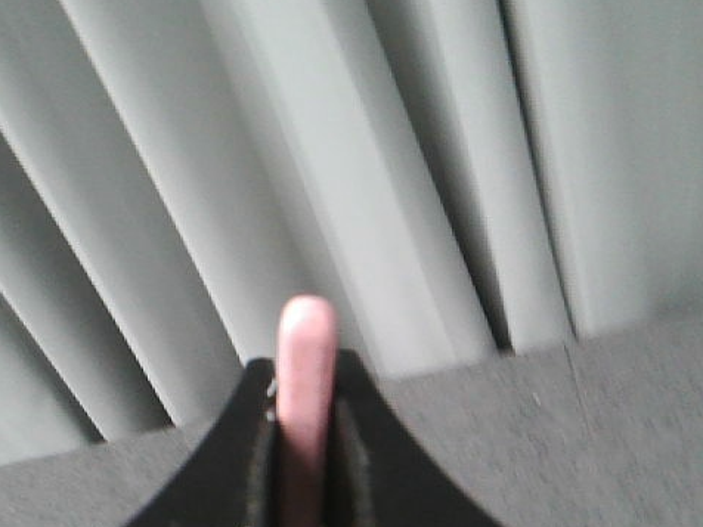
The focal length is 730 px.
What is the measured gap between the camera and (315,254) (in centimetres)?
53.3

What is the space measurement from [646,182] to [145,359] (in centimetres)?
38.3

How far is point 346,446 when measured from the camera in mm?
87

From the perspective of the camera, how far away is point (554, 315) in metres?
0.505

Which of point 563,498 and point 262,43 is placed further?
point 262,43

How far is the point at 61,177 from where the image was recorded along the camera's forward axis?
50.2cm

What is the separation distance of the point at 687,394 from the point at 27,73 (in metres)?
0.454

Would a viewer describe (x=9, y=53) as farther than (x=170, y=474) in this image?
No

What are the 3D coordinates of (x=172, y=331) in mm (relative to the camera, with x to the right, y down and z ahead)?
(-142, 54, 574)

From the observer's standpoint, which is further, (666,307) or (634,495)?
(666,307)

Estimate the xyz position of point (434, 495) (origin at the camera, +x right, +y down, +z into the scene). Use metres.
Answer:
(0.008, 0.023, 0.077)

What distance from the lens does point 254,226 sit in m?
0.516

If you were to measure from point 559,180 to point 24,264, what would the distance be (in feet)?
1.281

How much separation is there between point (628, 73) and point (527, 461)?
0.231m

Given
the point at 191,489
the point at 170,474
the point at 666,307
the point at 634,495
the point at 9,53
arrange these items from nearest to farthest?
1. the point at 191,489
2. the point at 634,495
3. the point at 9,53
4. the point at 666,307
5. the point at 170,474

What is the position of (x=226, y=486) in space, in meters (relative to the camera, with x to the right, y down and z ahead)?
(-0.013, 0.023, 0.077)

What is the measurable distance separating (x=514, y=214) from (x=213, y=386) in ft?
0.944

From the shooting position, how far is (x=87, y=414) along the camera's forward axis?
0.605 meters

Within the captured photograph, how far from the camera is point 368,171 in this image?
0.463m

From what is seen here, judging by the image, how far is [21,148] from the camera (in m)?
0.486

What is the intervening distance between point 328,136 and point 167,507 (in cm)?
40.0

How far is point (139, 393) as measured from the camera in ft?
2.038

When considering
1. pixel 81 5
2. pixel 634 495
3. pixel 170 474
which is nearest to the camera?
pixel 634 495
